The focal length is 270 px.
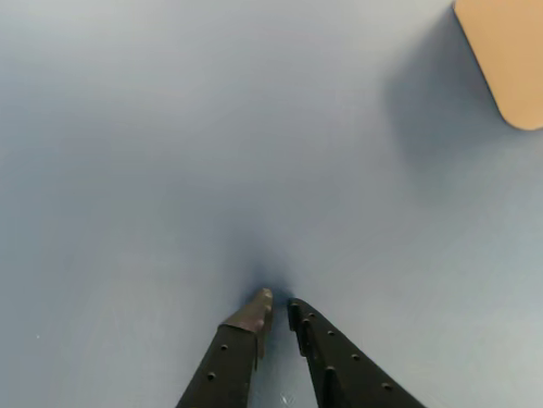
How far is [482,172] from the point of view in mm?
138

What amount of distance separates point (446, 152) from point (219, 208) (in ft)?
0.36

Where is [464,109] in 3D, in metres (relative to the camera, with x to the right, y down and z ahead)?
(0.090, -0.045, 0.137)

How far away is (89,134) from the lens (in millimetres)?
116

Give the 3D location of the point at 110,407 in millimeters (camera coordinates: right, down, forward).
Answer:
(-74, 94, 115)

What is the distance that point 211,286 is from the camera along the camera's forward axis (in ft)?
0.40

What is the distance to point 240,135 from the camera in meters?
0.12

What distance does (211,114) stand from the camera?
0.404 feet

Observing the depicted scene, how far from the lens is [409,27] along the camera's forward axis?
0.14 m

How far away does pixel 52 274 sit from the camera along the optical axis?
0.369ft

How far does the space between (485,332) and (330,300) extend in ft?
0.24

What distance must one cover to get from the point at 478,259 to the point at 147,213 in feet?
0.51

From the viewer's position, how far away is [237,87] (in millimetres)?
125

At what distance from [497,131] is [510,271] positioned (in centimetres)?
6.6

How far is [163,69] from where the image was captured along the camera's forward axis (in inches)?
4.77

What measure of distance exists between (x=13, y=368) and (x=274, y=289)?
127 mm

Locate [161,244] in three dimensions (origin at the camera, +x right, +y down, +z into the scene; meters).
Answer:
(-0.051, 0.019, 0.119)

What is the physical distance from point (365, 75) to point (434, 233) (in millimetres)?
80
